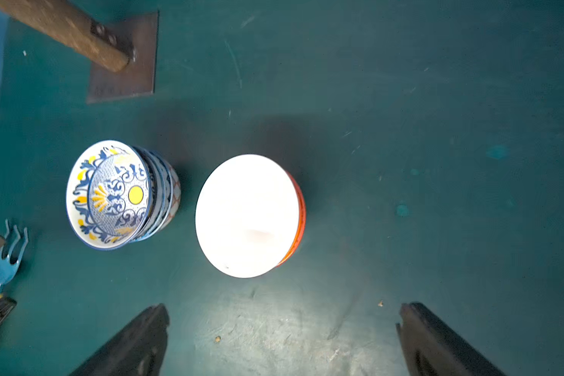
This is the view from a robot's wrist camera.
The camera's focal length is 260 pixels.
- Sighting down the gripper, is the cream bowl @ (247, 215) within 3 cm of that line? Write 1 for yes and 0 for no.
- 0
- How far forward, along the gripper's axis, is the cream bowl from the tips of the jaws? Roughly is fine. Reply in plain English.
- Approx. 16 cm.
